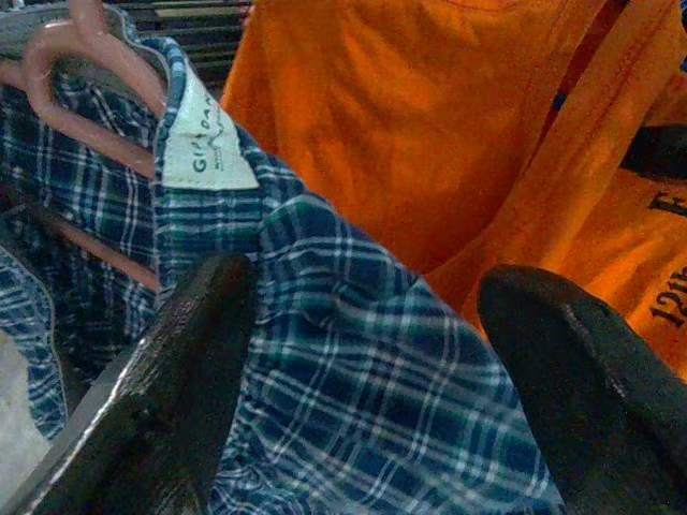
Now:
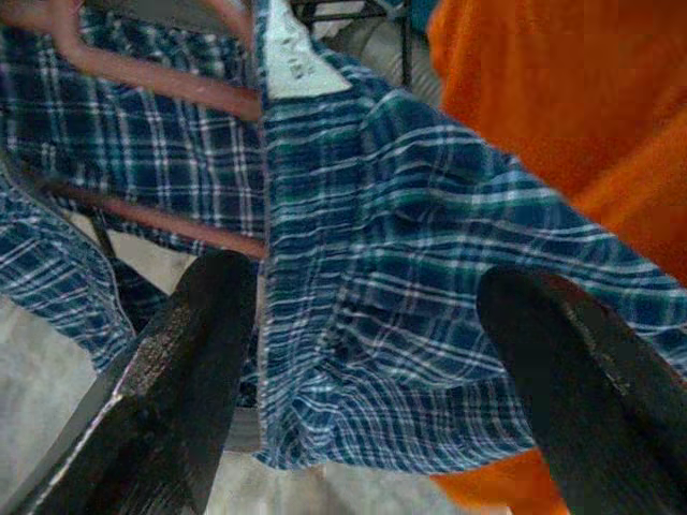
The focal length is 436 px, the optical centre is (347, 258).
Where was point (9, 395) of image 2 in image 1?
out of view
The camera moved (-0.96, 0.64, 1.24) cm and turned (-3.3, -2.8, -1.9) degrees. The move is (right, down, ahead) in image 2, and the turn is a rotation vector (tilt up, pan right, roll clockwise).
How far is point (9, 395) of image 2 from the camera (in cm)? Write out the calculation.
In image 1: out of view, so can't triangulate
Depth ~ 76.7 cm
